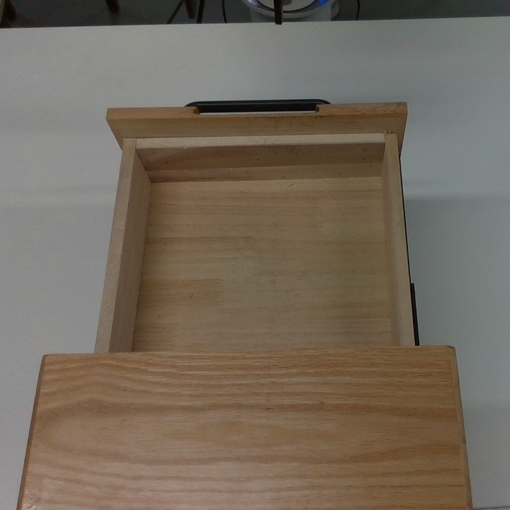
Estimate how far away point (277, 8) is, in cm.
65.9
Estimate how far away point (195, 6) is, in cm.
68.1
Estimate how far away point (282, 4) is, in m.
0.660
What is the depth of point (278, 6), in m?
0.658
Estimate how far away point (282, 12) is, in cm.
67.0
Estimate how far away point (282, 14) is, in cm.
67.3
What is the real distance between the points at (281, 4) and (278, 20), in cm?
2.0
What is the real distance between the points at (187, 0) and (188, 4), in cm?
0.6
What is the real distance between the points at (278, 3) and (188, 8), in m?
0.097
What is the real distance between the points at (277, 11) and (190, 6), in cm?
9.1
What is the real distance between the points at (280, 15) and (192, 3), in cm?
9.3
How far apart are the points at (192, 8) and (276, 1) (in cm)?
9.2
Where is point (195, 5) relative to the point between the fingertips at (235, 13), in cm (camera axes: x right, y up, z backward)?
-4.2, 0.7, 0.3
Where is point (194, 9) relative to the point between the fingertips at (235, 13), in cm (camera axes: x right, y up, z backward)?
-4.3, 0.1, 0.7
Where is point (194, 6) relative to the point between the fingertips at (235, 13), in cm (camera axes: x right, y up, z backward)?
-4.3, 0.5, 0.8
